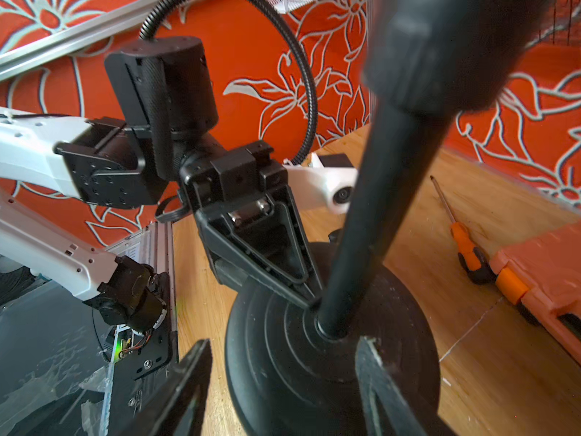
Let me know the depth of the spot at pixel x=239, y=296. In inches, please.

5.7 inches

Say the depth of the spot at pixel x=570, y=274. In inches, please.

12.4 inches

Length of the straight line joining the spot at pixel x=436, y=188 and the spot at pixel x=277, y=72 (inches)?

18.7 inches

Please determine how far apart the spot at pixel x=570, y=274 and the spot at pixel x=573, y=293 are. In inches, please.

1.1 inches

